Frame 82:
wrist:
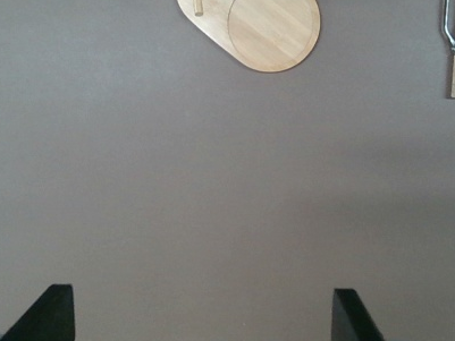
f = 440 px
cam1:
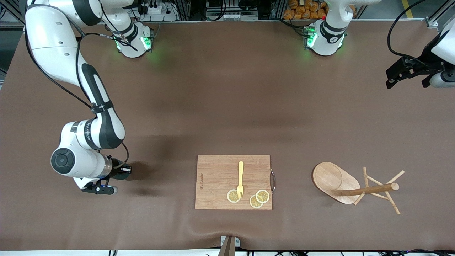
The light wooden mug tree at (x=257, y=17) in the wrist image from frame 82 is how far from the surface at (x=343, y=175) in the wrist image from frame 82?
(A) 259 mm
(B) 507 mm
(A) 259 mm
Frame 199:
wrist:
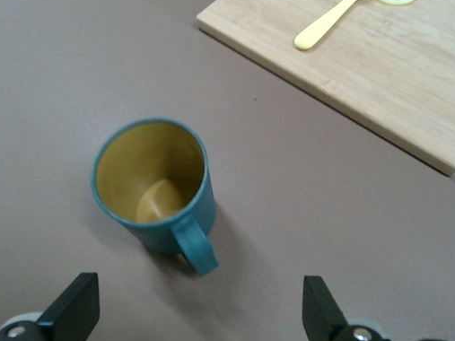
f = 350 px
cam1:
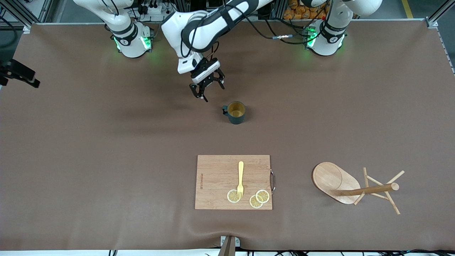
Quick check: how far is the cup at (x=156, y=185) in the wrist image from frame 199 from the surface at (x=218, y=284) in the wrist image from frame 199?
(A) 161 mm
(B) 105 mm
(B) 105 mm
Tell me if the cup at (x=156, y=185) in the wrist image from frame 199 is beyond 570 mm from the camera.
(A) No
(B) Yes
(A) No
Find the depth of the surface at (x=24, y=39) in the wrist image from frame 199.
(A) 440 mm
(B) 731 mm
(A) 440 mm
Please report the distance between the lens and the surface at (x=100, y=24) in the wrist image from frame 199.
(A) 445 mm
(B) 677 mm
(A) 445 mm
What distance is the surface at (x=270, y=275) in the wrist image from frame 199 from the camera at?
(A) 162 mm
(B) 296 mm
(B) 296 mm
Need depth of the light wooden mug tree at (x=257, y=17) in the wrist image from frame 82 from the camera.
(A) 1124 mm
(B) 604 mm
(B) 604 mm
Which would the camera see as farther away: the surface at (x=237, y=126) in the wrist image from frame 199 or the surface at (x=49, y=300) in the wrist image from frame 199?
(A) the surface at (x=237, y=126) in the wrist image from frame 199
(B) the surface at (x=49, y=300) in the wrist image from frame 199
(A) the surface at (x=237, y=126) in the wrist image from frame 199
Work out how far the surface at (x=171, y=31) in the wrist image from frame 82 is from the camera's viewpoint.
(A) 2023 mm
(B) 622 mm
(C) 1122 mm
(B) 622 mm
